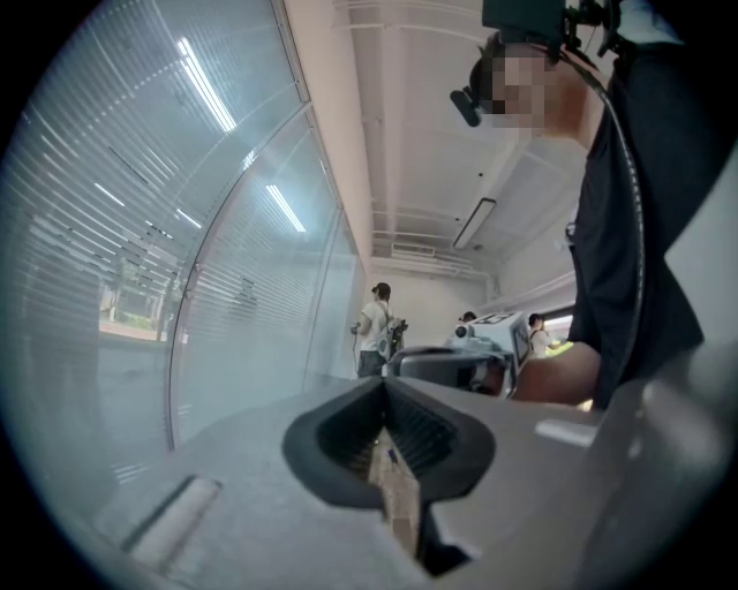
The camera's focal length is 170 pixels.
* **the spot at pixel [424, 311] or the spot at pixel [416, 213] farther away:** the spot at pixel [424, 311]
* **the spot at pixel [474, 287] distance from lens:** 4.06 metres
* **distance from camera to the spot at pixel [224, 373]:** 0.61 metres
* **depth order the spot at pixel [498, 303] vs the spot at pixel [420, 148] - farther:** the spot at pixel [498, 303]
